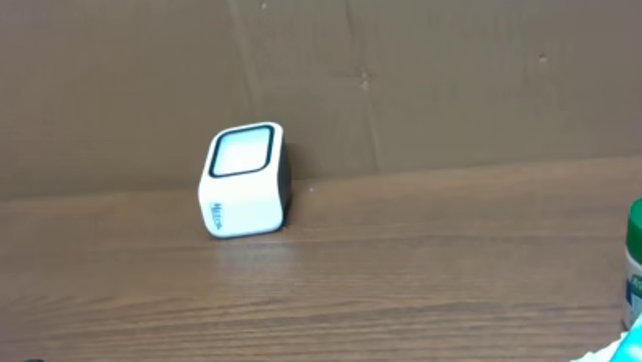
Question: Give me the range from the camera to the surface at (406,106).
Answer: about 600 mm

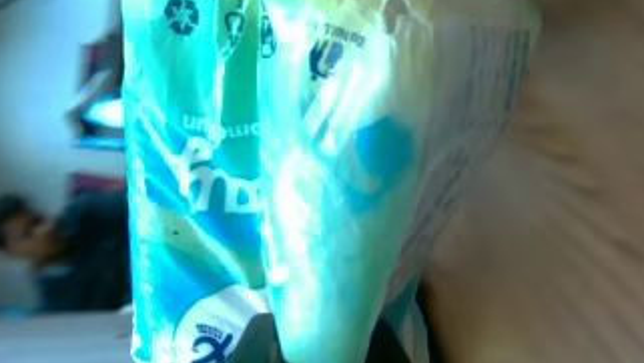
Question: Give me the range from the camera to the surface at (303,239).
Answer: about 76 mm

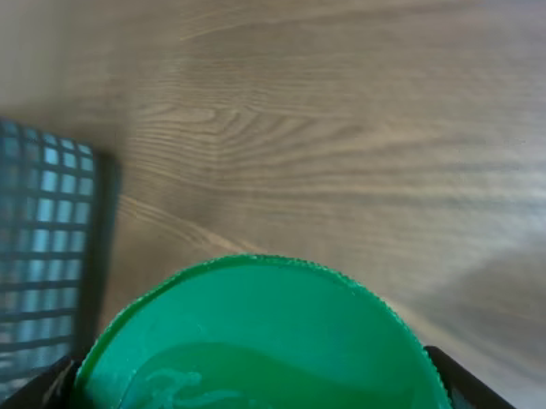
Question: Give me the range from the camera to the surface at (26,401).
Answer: about 66 mm

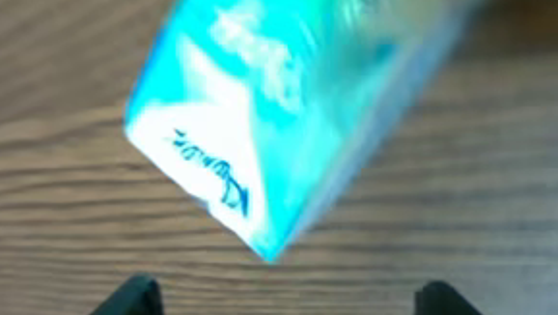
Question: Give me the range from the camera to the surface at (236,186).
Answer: about 137 mm

